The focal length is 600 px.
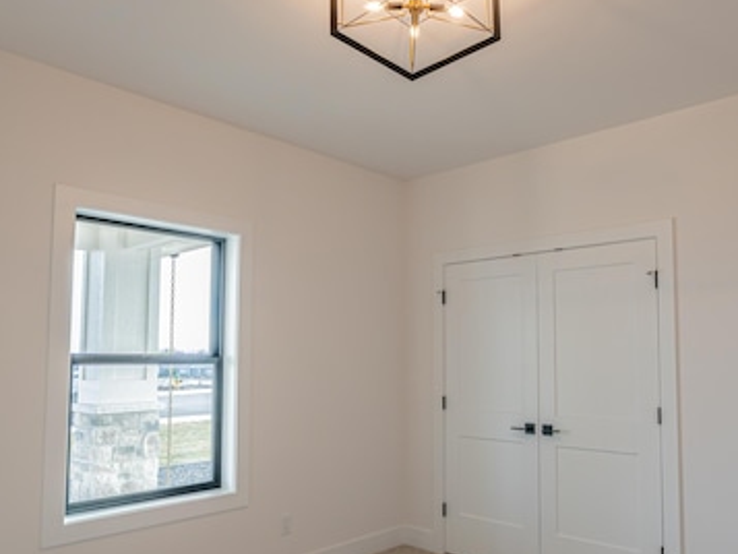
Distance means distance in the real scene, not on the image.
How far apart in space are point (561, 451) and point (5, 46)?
353cm

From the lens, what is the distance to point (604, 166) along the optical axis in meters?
3.56

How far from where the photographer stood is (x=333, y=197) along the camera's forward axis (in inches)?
167

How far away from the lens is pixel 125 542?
306cm

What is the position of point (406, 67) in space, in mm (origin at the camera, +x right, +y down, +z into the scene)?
(189, -974, 2903)

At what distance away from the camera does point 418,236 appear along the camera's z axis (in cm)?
461

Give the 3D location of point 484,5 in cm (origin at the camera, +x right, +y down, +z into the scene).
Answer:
(45, -103, 236)

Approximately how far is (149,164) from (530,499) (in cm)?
298

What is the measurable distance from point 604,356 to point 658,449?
0.60 m

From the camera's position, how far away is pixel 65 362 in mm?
2962

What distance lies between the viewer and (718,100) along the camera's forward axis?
123 inches

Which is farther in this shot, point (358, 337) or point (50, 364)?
point (358, 337)

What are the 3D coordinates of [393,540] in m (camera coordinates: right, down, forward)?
(0.19, 1.95, 4.28)

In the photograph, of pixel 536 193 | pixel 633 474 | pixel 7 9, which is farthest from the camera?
pixel 536 193

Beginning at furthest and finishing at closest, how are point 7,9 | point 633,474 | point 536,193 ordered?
point 536,193, point 633,474, point 7,9

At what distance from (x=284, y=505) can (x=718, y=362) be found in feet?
8.71

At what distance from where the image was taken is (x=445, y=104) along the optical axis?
3.32m

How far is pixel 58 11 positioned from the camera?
8.65ft

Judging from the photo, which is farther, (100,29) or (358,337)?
(358,337)

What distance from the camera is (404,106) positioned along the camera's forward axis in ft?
11.1

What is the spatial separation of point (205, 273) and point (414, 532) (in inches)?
93.2

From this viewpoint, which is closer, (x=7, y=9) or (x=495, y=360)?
(x=7, y=9)

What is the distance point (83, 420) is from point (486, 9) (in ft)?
8.84
